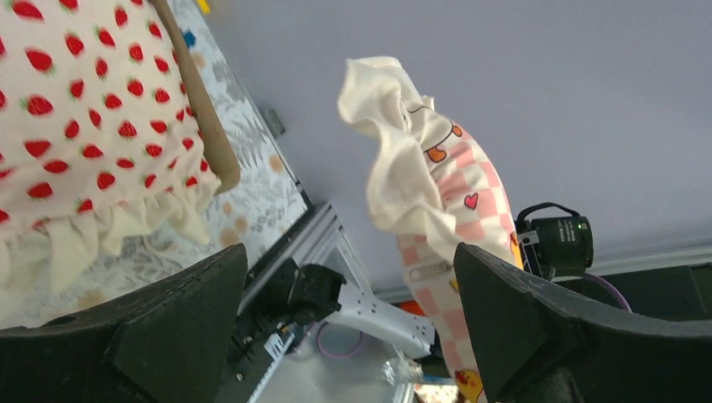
**Question:** Looking at this photo, what's the depth of pixel (57, 298) in inches?
**Answer:** 15.5

**Question:** In this picture, how far from the camera is pixel (498, 88) in inches?
**Answer:** 25.7

**Question:** how far is it pixel (57, 298) to pixel (200, 237)
Answer in inches.
**Answer:** 6.4

**Question:** In the actual world, pixel (64, 217) is how far from pixel (498, 88) in inches?
**Answer:** 25.7

